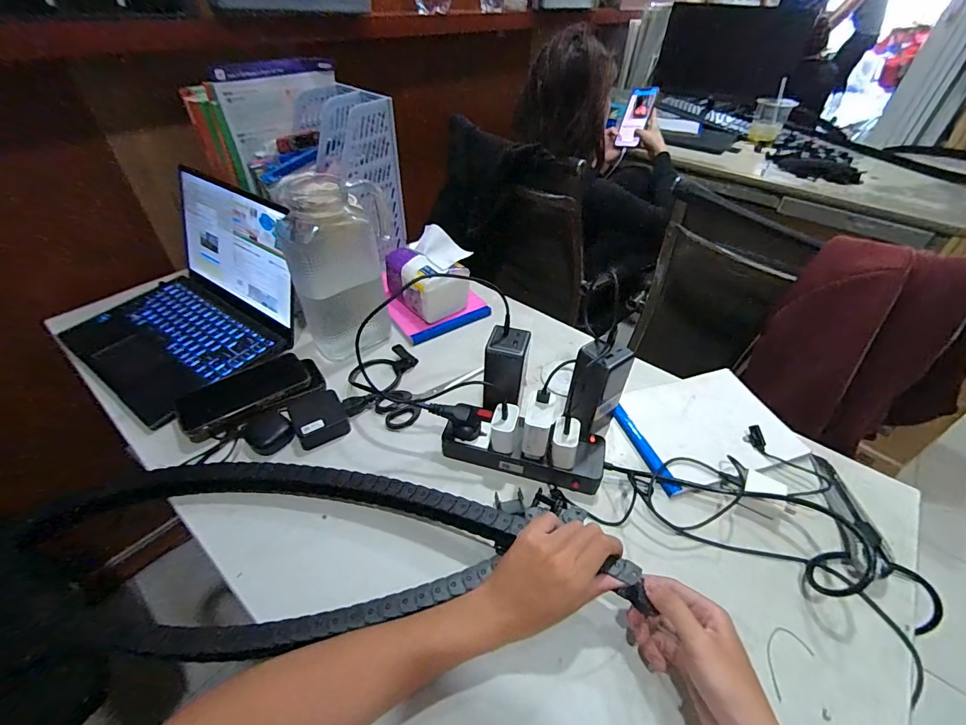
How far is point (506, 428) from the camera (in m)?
0.473
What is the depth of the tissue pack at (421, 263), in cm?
71.9
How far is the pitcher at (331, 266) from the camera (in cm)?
62.8
